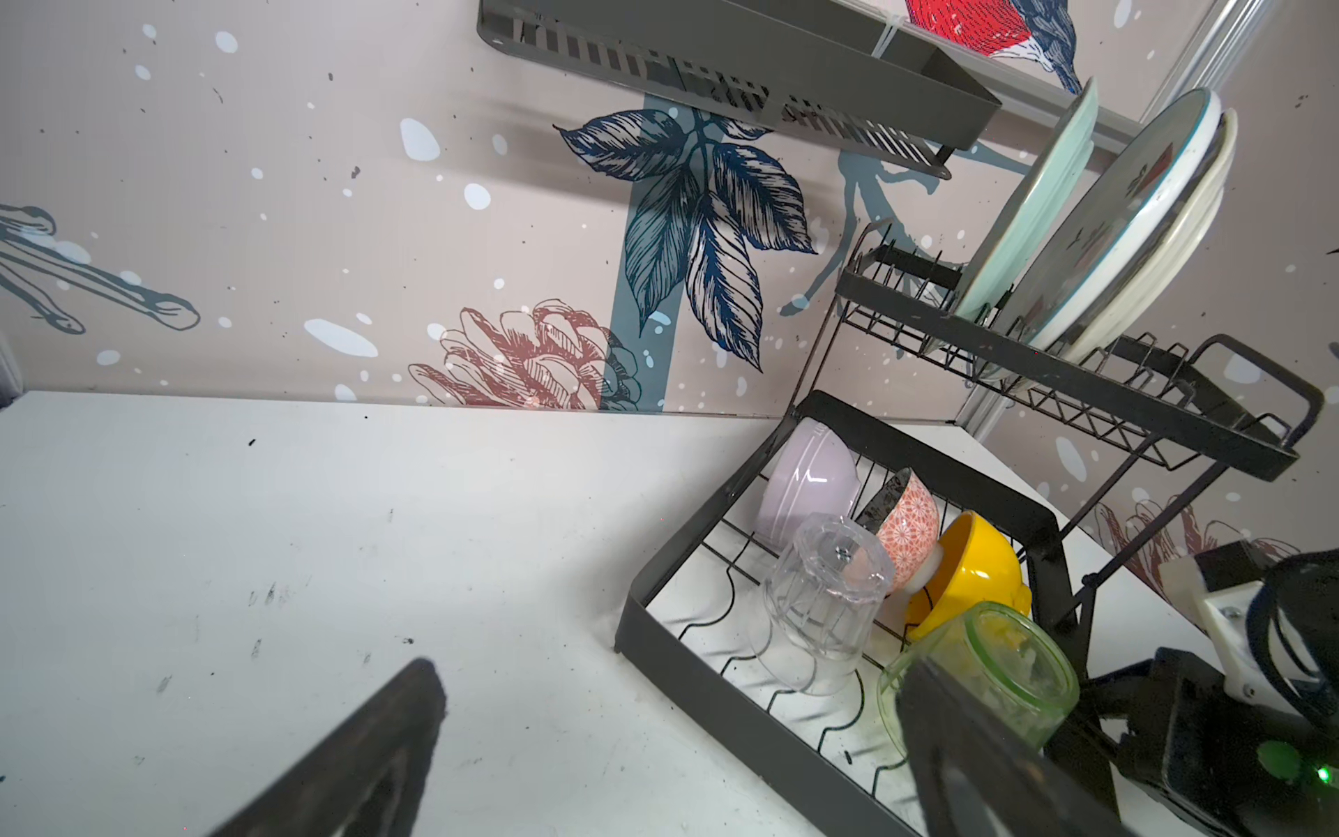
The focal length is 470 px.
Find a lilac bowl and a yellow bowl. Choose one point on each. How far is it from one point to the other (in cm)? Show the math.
Lilac bowl: pixel (816, 483), depth ≈ 38.8 cm
Yellow bowl: pixel (978, 573), depth ≈ 36.2 cm
Gap in the image plane ≈ 13.2 cm
Depth gap = 38.8 - 36.2 = 2.6 cm
Distance = √(gap in the image plane² + depth gap²) = √(13.2² + 2.6²) = 13.5 cm
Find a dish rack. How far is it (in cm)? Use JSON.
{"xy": [811, 771], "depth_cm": 27.0}
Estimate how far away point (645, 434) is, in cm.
56.0
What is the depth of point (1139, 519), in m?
0.615
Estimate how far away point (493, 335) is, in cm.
53.2
